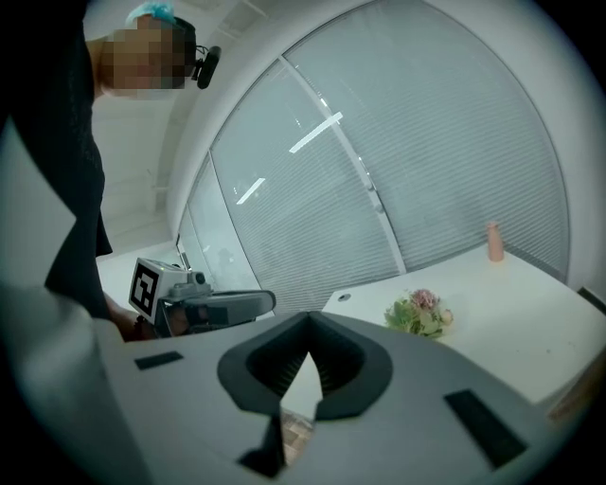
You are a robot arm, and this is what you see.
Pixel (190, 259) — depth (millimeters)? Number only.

2292

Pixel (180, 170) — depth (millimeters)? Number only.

1718

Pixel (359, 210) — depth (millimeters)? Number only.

673

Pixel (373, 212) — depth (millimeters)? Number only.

640

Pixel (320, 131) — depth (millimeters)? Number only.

662

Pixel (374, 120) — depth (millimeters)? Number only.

514

